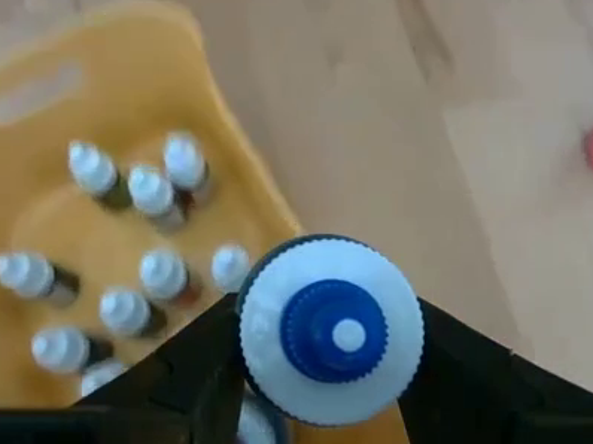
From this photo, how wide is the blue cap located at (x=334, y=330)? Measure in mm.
15 millimeters.
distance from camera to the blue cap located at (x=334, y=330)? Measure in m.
0.069 meters.
